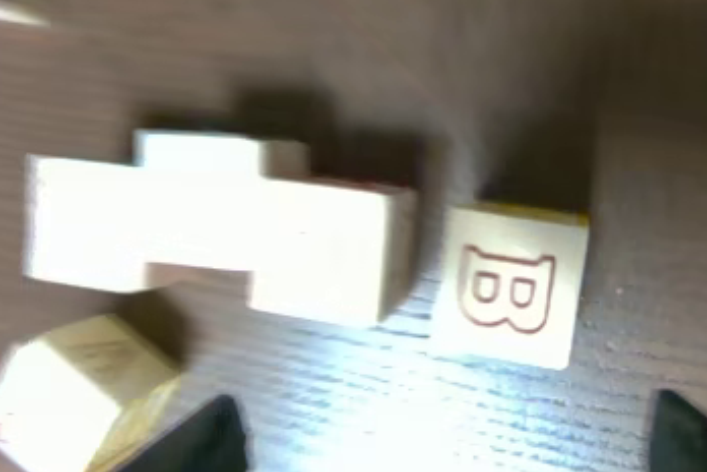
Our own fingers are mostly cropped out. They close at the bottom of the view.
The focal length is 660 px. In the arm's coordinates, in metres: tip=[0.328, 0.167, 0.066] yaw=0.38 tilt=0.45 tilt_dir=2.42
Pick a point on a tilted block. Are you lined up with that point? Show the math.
Tilted block: at (76, 399)
Going straight down, the gripper lands at: (480, 370)
Gap right in the image: about -0.101 m
Gap up in the image: about -0.015 m
Image right, in the arm's axes = (cos(yaw), sin(yaw)) = (cos(0.38), sin(0.38)) = (0.929, 0.371)
Image up, in the arm's axes = (-sin(yaw), cos(yaw)) = (-0.371, 0.929)
Move = gap right * image right + gap up * image up = -0.101 * (0.929, 0.371) + (-0.015) * (-0.371, 0.929) = (-0.088, -0.051) m
Goal = tip + move = (0.328, 0.167) + (-0.088, -0.051) = (0.240, 0.116) m
Distance to move = sqrt((-0.088)^2 + (-0.051)^2) = 0.102 m
Lined up (within 0.02 m)? 0.102 >= 0.02, so no
